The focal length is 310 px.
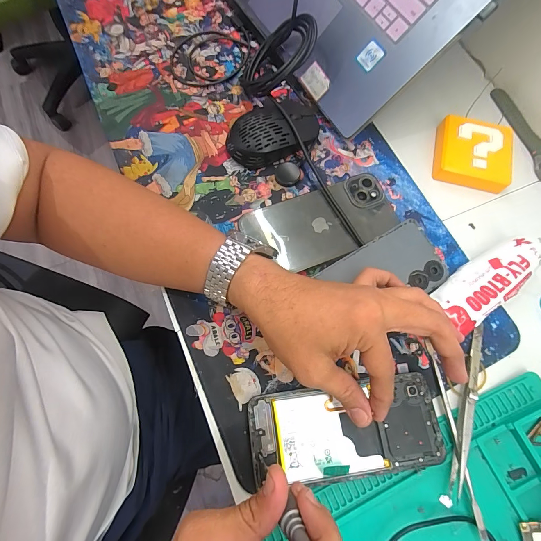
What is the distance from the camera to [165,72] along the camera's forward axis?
1.255 feet

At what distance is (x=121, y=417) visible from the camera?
32.6cm

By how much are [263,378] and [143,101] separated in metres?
0.348

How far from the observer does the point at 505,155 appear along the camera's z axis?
34.3 centimetres

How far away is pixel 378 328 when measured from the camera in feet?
0.680

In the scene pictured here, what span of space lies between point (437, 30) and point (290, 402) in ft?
1.242

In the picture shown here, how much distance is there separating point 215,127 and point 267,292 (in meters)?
0.240

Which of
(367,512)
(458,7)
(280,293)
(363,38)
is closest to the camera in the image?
(280,293)

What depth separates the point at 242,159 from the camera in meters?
0.339

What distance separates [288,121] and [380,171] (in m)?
0.120

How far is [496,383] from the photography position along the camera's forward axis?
11.40 inches

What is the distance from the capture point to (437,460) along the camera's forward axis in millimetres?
259

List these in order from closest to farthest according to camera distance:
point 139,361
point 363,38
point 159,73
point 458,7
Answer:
point 458,7 → point 363,38 → point 159,73 → point 139,361

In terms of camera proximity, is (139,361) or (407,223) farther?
(139,361)

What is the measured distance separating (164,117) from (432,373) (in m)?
0.401

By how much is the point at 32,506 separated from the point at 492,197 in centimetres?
52.7

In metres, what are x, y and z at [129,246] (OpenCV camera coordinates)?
(-0.117, -0.020, 0.255)

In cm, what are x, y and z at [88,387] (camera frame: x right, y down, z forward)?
(-18.1, 11.6, 30.5)

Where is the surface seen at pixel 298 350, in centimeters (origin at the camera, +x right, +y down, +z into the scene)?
(2.0, 5.8, 22.0)

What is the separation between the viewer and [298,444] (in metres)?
0.259

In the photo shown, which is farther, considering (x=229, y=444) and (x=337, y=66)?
(x=337, y=66)

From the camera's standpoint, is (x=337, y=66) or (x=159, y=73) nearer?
(x=337, y=66)

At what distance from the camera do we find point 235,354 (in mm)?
287
